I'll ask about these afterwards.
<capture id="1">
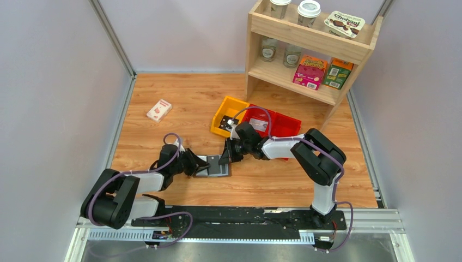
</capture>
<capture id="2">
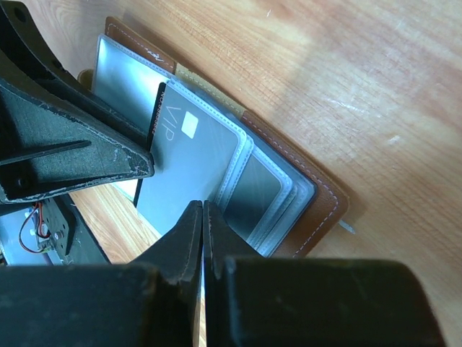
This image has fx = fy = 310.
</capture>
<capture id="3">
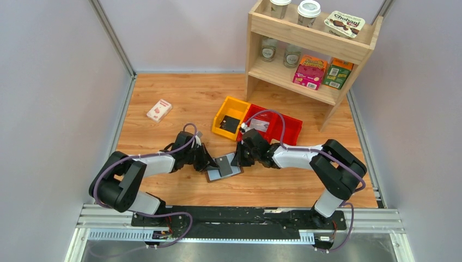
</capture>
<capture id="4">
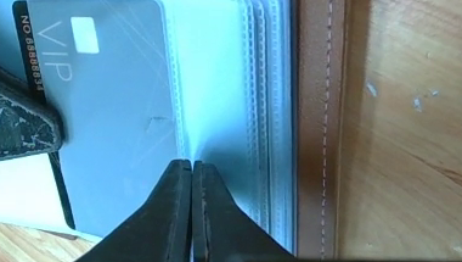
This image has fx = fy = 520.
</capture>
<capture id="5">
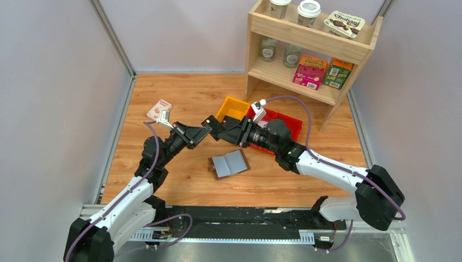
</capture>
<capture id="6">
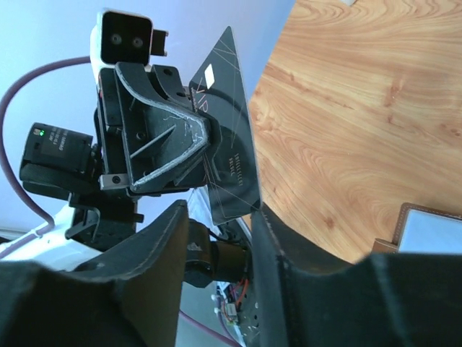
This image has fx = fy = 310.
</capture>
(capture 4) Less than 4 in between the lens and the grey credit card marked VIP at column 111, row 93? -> No.
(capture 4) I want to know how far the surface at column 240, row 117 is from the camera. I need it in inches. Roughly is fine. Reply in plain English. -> The scene depth at the surface at column 240, row 117 is 5 in.
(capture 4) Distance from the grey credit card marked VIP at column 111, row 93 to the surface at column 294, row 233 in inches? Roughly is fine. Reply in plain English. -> The estimated distance from the grey credit card marked VIP at column 111, row 93 to the surface at column 294, row 233 is 3 in.
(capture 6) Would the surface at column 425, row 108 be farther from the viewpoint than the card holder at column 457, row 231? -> Yes.
